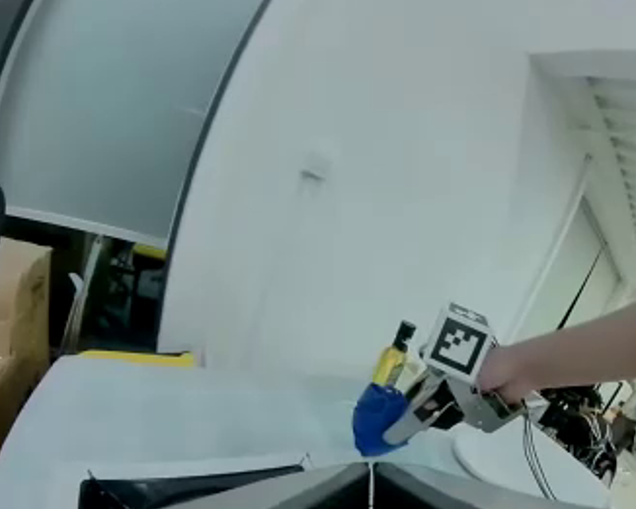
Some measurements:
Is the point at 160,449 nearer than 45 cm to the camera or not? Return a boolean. true
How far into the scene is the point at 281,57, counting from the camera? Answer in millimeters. about 930 mm
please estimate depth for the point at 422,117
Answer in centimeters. about 117.1 cm
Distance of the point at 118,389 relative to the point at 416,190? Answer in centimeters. about 123.6 cm
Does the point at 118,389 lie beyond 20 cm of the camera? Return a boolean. true
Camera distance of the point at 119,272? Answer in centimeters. about 185.8 cm
